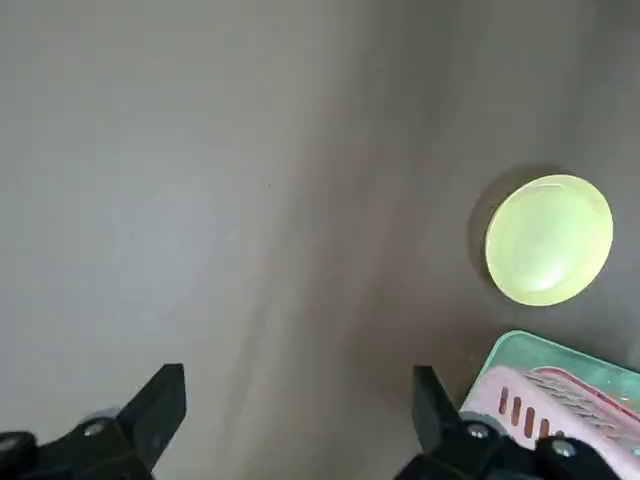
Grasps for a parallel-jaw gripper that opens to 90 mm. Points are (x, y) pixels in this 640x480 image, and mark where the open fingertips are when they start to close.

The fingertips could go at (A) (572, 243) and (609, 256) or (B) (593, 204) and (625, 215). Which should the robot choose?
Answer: A

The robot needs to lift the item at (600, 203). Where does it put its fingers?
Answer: [[560, 201], [574, 169]]

